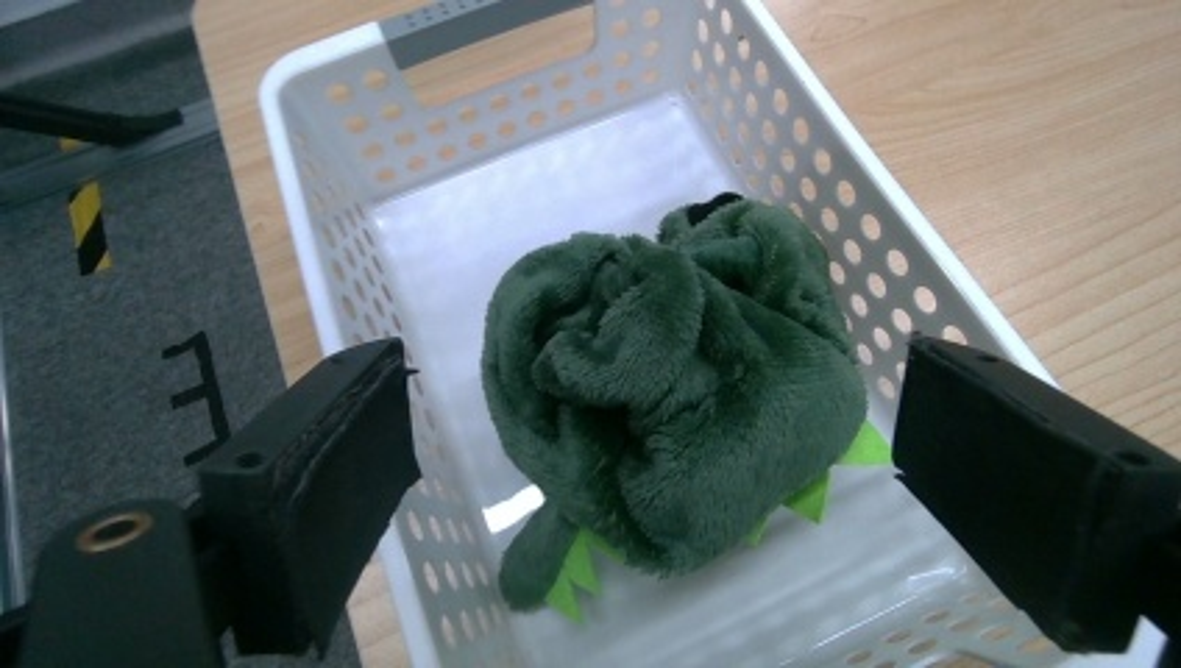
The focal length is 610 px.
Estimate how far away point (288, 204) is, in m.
0.185
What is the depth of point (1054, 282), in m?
0.247
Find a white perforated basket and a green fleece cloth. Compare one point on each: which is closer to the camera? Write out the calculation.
White perforated basket: at (686, 115), depth ≈ 28.0 cm
Green fleece cloth: at (675, 391), depth ≈ 14.6 cm
Compare the depths: 14.6 < 28.0
Answer: green fleece cloth
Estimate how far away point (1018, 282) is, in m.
0.247
